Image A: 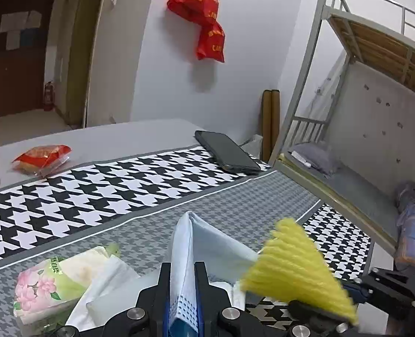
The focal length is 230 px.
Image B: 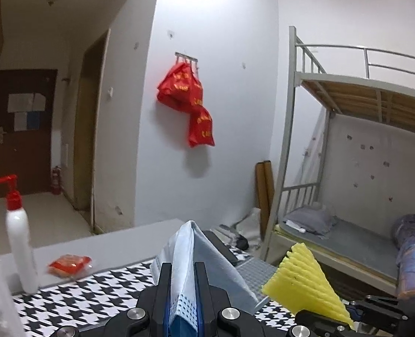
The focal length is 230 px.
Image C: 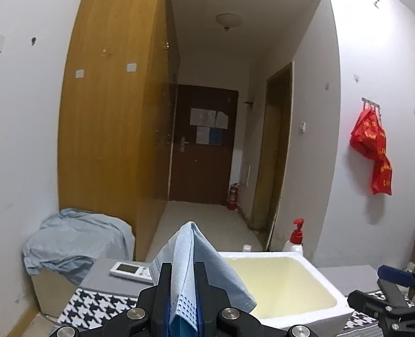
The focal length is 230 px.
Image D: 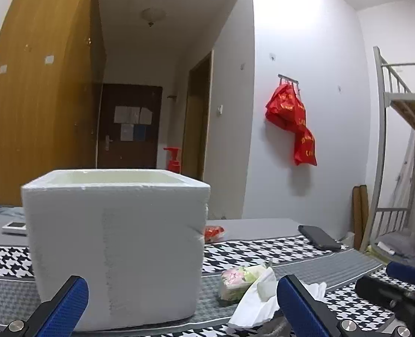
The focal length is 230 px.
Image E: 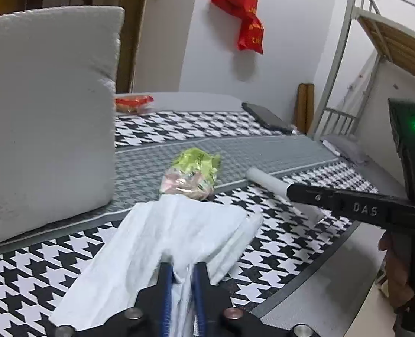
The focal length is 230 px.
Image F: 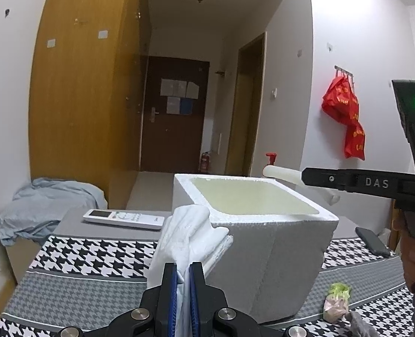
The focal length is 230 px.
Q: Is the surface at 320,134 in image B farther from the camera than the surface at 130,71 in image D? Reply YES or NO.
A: NO
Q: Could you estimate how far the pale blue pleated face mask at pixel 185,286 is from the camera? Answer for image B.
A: Approximately 9.0 centimetres
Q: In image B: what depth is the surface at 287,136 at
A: Approximately 136.9 centimetres
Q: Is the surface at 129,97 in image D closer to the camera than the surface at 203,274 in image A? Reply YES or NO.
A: NO
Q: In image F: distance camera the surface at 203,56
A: Approximately 371.0 centimetres
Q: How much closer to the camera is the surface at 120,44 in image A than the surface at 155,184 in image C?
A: 95.9 centimetres
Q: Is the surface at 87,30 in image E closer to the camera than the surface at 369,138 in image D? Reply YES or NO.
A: YES
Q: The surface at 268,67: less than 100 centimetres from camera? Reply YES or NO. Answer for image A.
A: NO
